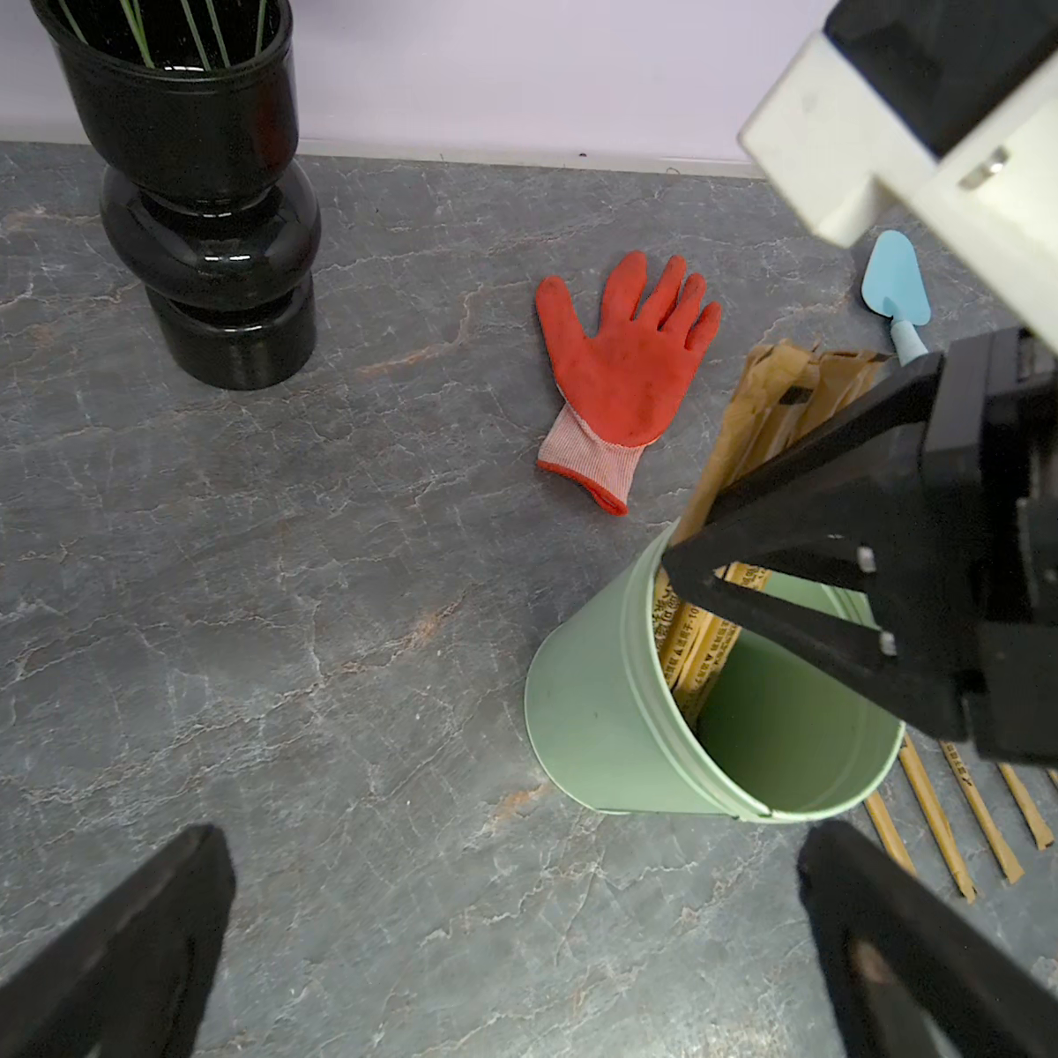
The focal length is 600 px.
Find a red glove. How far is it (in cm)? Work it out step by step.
Position in the image: (623, 372)
Edges: (544, 334), (680, 402)
Apparent span = sqrt((680 - 544)^2 + (402 - 334)^2) = 152 px
Actual span ≈ 10.9 cm
Distance from the camera = focal length * actual span / apparent span = 600 * 10.9 / 152 = 43.0 cm
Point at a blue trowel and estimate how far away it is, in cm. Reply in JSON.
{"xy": [894, 292], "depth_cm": 54.5}
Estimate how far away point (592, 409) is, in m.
0.415
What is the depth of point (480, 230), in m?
0.473
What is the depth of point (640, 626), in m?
0.201
